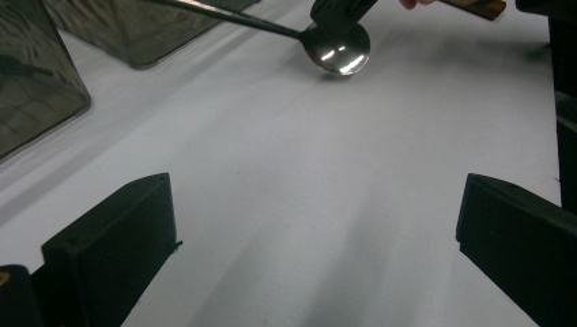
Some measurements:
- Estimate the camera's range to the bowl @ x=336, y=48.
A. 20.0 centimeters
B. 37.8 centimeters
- A
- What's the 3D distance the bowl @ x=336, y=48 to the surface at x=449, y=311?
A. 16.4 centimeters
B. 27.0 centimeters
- A
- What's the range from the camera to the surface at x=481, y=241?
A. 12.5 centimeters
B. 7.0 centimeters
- B
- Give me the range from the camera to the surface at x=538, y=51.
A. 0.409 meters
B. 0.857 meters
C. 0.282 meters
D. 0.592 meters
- C
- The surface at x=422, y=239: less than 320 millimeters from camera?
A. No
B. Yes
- B
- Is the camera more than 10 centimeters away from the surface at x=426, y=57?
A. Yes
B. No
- A
